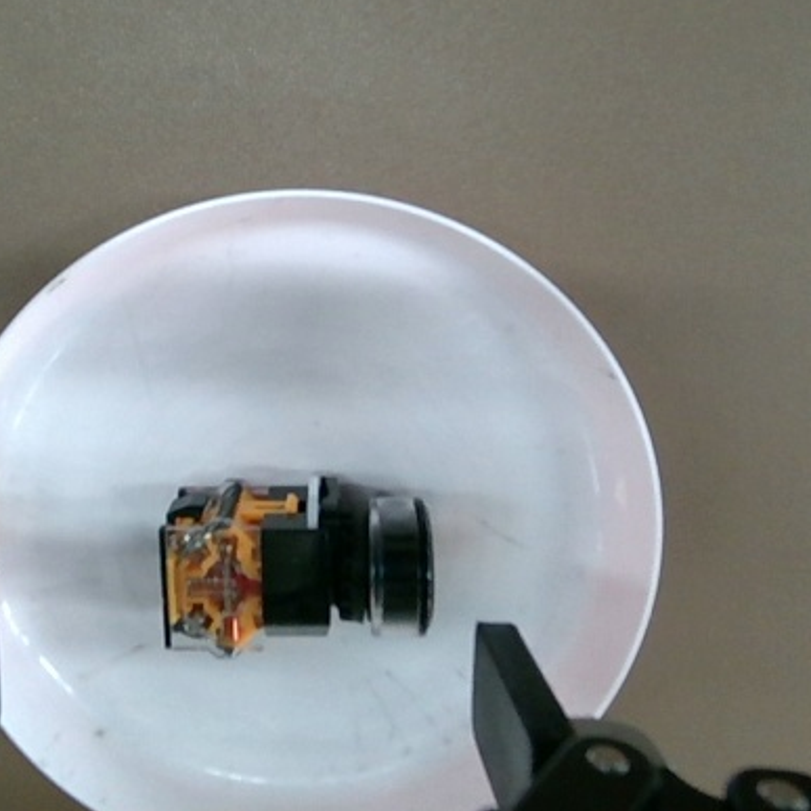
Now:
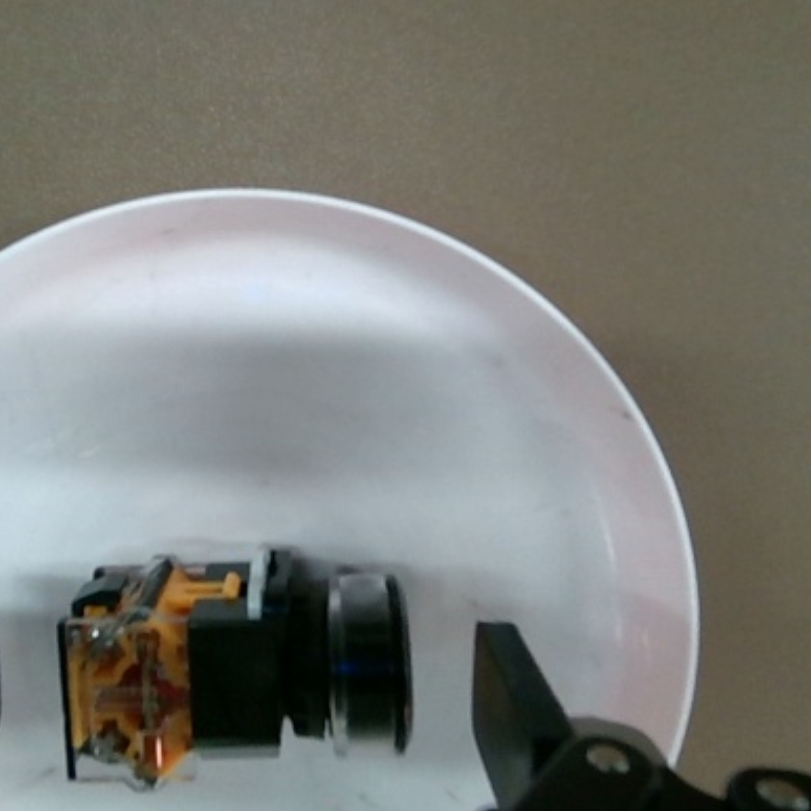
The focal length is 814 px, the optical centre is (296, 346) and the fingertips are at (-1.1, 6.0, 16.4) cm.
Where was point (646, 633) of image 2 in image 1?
[620, 554]
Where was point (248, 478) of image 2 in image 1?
[304, 418]
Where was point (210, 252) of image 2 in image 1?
[277, 236]
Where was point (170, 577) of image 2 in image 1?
[241, 496]
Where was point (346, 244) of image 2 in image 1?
[390, 232]
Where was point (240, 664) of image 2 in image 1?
[300, 564]
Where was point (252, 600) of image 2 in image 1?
[310, 514]
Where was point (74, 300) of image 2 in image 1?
[166, 272]
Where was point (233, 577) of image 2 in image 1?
[292, 497]
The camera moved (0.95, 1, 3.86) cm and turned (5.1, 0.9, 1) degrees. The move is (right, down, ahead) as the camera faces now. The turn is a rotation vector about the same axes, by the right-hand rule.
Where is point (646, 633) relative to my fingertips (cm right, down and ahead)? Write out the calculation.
Match in image 1: (620, 554)
Lens distortion: small
Corrected for the turn = (620, 554) rotated by (-5.1, -0.9, -1) degrees = (618, 626)
Disparity in x = 618 - 646 = -28 px
Pixels from centre = 618 - 296 = 322 px
Depth = (focal length * move right - pixels from centre * move ahead) / disparity = (814 * 0.95 - 322 * 3.86) / (-28) = (773.3 - 1242.92) / (-28) = -469.62 / (-28) = 16.8 cm
Right of the camera = (x - centre x) * depth / focal length = (646 - 296) * 16.8 / 814 = 7.2 cm
Down from the camera = (y - centre y) * depth / focal length = (633 - 346) * 16.8 / 814 = 5.9 cm
From the fingertips = (right, down, depth) - fingertips = (7.2, 5.9, 16.8) - (-1.1, 6.0, 16.4) = (8.3, -0.1, 0.4) cm
Between the fingers? no
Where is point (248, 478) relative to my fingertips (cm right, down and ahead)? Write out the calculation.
Match in image 1: (304, 418)
Lens distortion: small
Corrected for the turn = (304, 418) rotated by (-5.1, -0.9, -1) degrees = (293, 492)
Disparity in x = 293 - 248 = 45 px
Pixels from centre = 293 - 296 = -3 px
Depth = (focal length * move right - pixels from centre * move ahead) / disparity = (814 * 0.95 - (-3) * 3.86) / 45 = (773.3 - (-11.58)) / 45 = 784.88 / 45 = 17.4 cm
Right of the camera = (x - centre x) * depth / focal length = (248 - 296) * 17.4 / 814 = -1.0 cm
Down from the camera = (y - centre y) * depth / focal length = (478 - 346) * 17.4 / 814 = 2.8 cm
From the fingertips = (right, down, depth) - fingertips = (-1.0, 2.8, 17.4) - (-1.1, 6.0, 16.4) = (0.1, -3.2, 1.0) cm
Between the fingers? no
